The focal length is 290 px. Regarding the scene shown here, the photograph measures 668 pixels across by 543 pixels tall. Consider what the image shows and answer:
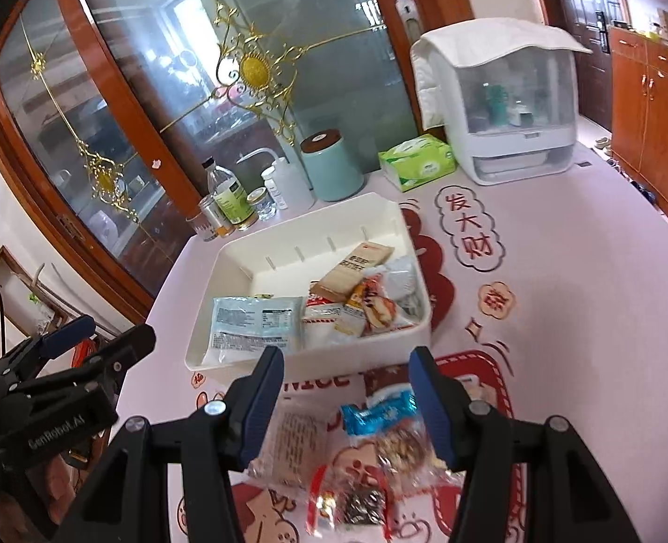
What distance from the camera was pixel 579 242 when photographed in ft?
1.014

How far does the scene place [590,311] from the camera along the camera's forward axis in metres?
0.246

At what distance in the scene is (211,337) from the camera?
1.161 ft

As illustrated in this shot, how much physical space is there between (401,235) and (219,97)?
20.32 inches

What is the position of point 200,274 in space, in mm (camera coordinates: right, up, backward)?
(-323, -7, -636)

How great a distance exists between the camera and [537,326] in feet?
0.895

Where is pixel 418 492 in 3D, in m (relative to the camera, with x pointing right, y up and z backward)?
(0.081, -0.219, -0.211)

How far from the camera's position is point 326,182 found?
0.574 metres

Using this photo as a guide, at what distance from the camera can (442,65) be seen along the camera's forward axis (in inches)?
13.42

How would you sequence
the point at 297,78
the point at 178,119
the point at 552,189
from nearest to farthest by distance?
1. the point at 552,189
2. the point at 297,78
3. the point at 178,119

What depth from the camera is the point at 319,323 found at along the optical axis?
388 millimetres

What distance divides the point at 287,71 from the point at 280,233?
369 mm

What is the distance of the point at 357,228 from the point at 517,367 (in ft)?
1.034

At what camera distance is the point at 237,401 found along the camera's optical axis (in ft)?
0.257

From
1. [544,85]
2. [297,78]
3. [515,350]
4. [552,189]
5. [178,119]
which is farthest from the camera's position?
[178,119]

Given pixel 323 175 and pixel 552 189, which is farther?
pixel 323 175

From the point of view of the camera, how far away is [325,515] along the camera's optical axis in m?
0.205

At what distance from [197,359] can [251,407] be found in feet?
1.070

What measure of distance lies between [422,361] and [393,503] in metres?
0.231

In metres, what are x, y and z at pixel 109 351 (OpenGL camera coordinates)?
(-0.114, -0.039, -0.107)

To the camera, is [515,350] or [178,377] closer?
[515,350]

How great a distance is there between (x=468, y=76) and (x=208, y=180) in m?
0.576

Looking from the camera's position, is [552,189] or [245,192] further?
[245,192]
